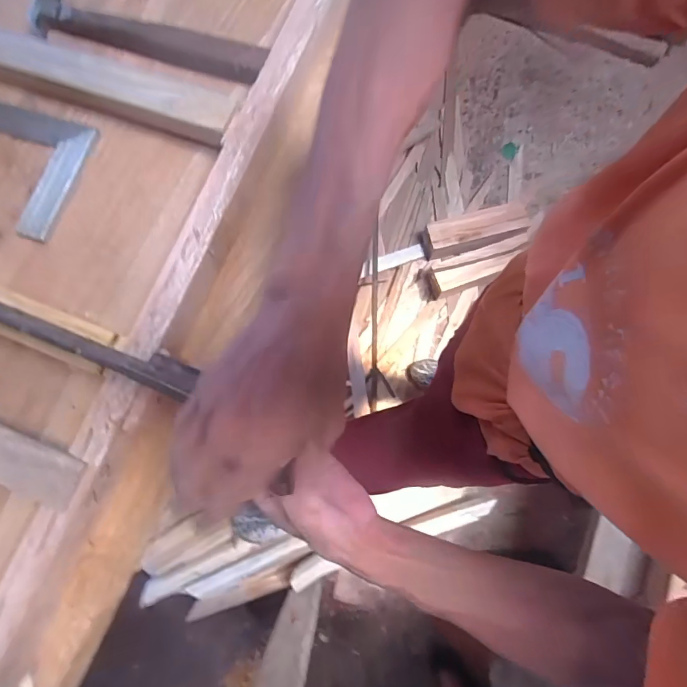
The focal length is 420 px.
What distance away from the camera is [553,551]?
4.611ft

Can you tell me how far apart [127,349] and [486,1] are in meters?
0.409

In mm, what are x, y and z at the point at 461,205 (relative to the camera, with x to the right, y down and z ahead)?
(466, -543, 1663)

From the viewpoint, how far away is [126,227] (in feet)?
1.647

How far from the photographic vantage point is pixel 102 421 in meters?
0.402

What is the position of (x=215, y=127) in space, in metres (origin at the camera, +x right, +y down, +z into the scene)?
(-0.144, -0.243, 0.473)

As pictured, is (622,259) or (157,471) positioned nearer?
(622,259)

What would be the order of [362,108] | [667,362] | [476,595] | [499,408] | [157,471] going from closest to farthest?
[667,362], [362,108], [476,595], [157,471], [499,408]

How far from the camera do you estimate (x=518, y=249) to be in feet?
4.926

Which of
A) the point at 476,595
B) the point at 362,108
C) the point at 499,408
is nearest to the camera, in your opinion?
the point at 362,108

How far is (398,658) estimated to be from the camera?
4.484 feet

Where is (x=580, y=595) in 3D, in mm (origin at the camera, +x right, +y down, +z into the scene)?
(197, 210, 350)

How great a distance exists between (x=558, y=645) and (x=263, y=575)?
1.094 m

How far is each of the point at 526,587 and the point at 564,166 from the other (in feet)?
5.856

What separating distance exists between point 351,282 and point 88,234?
0.407m

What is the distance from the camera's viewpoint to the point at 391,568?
36.3cm

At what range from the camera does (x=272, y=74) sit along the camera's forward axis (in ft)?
1.565

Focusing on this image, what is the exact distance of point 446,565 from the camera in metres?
0.365

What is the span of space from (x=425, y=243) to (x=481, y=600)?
142.1cm

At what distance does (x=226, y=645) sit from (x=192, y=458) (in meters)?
1.477

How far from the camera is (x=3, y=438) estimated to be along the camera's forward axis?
15.72 inches

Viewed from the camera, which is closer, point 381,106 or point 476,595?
point 381,106
